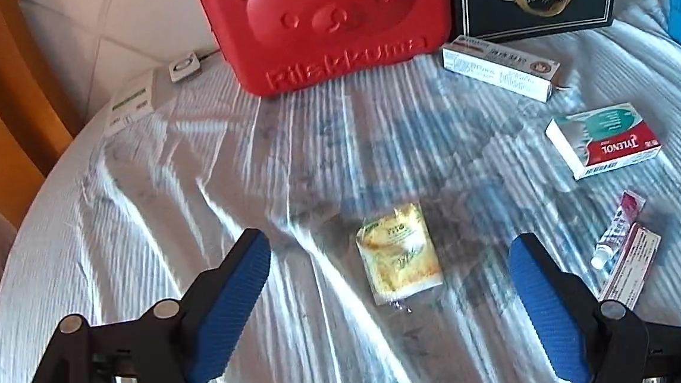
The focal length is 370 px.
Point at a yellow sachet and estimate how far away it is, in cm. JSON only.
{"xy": [400, 259], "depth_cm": 26.6}
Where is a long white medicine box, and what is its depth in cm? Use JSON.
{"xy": [501, 69], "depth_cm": 40.6}
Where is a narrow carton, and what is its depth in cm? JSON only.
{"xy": [632, 265], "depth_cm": 21.7}
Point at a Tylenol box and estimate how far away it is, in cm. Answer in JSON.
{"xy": [602, 140], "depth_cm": 31.1}
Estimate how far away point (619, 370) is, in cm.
5.1
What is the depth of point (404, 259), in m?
0.265
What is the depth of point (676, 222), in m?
0.247
